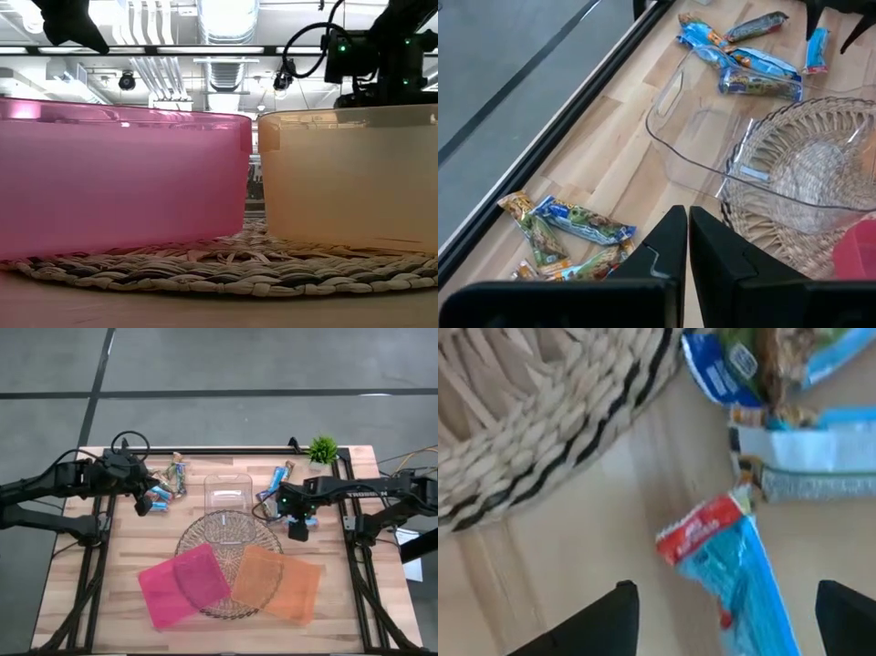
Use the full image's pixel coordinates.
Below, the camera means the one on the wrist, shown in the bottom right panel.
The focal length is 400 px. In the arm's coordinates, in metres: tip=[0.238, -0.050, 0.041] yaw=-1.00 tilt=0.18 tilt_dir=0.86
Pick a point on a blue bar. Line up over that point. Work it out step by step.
Blue bar: pixel (745, 610)
Spot straight below the gripper: (733, 573)
Gap right in the image ≈ 0.004 m
Gap up in the image ≈ -0.014 m
Image right, in the arm's axes = (cos(yaw), sin(yaw)) = (cos(-1.00), sin(-1.00)) = (0.540, -0.841)
Image up, in the arm's axes = (-sin(yaw), cos(yaw)) = (0.841, 0.540)
Move = gap right × image right + gap up × image up = 0.004 × (0.540, -0.841) + (-0.014) × (0.841, 0.540) = (-0.010, -0.011) m
Goal = tip + move = (0.238, -0.050) + (-0.010, -0.011) = (0.228, -0.061) m
Distance to move = √((-0.010)² + (-0.011)²) = 0.015 m
Already lined up (within 0.02 m)? 0.015 < 0.02, so yes
